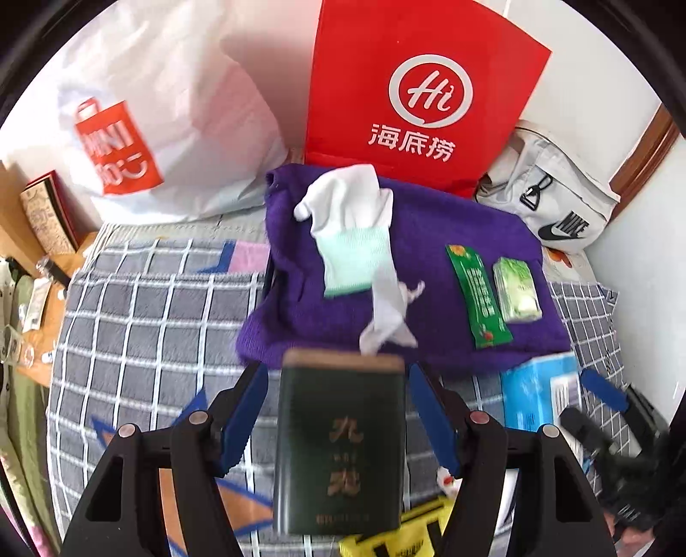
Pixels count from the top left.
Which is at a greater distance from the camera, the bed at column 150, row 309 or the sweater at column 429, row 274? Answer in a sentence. Comparing the bed at column 150, row 309 with the sweater at column 429, row 274, the object at greater depth is the sweater.
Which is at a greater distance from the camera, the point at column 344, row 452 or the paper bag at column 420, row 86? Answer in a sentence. Comparing the point at column 344, row 452 with the paper bag at column 420, row 86, the object at greater depth is the paper bag at column 420, row 86.
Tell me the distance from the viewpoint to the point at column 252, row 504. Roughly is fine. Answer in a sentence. The point at column 252, row 504 is at a depth of 15 cm.
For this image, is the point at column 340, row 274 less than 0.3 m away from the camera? yes
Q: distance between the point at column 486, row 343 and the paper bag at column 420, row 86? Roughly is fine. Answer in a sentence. Measured point to point, the point at column 486, row 343 and the paper bag at column 420, row 86 are 27 cm apart.
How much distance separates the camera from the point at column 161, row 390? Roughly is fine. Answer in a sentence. From the viewpoint of this photo, the point at column 161, row 390 is 18 cm away.
